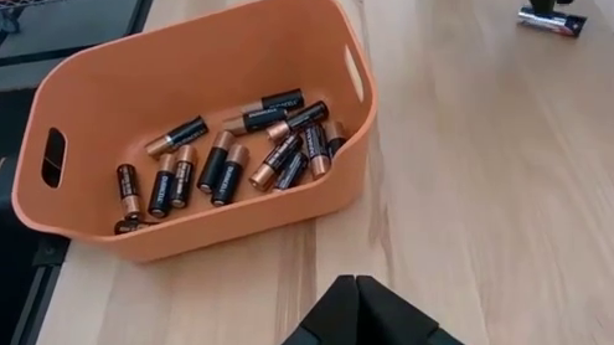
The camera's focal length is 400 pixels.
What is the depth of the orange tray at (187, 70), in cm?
26.9
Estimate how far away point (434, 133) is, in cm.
28.7
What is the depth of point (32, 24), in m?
2.014
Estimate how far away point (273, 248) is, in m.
0.262
